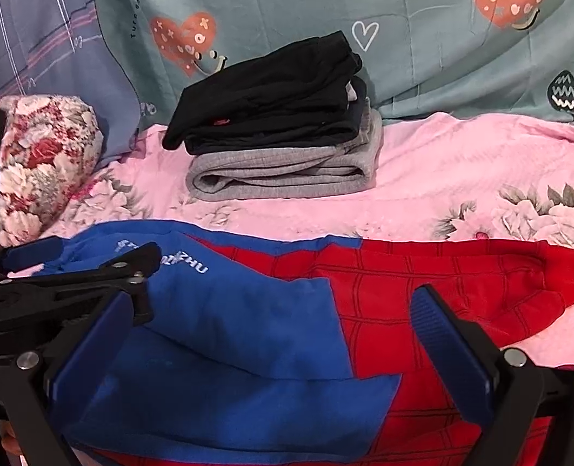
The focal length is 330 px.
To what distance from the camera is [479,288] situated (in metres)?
0.262

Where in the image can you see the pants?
(440, 289)

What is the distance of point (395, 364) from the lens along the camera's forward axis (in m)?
0.222

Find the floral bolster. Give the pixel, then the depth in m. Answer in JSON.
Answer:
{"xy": [46, 161], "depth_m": 0.486}

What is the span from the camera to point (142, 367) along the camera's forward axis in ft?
0.852

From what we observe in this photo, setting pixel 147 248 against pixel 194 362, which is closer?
pixel 147 248

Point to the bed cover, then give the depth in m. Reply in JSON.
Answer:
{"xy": [466, 176], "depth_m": 0.388}

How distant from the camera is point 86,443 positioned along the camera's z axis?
0.623ft

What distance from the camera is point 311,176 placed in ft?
1.392

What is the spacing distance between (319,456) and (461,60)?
546mm

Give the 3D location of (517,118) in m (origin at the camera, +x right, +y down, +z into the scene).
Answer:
(0.381, -0.173, 0.427)

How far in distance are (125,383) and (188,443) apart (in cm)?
8.6

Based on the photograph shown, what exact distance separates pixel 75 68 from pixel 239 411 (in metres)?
0.744

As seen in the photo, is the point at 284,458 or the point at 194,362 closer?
the point at 284,458

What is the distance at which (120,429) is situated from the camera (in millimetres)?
213

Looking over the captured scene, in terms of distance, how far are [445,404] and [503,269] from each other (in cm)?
14.5

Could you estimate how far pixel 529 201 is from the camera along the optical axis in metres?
0.337

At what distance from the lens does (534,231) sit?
306mm

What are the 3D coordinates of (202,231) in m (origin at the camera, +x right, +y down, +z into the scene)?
(-0.100, 0.000, 0.391)

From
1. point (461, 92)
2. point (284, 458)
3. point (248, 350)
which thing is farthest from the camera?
point (461, 92)
